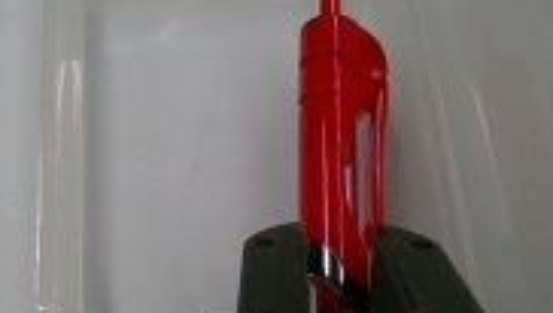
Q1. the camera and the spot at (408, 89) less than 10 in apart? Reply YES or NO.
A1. YES

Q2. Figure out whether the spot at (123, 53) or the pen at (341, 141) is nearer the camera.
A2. It's the pen at (341, 141).

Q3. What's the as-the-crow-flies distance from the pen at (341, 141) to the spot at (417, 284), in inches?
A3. 1.0 in or so.

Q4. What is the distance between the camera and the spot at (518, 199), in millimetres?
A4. About 136 mm from the camera.

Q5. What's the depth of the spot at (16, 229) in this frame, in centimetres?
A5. 13.3 cm or so.

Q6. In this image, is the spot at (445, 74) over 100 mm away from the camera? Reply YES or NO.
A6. YES

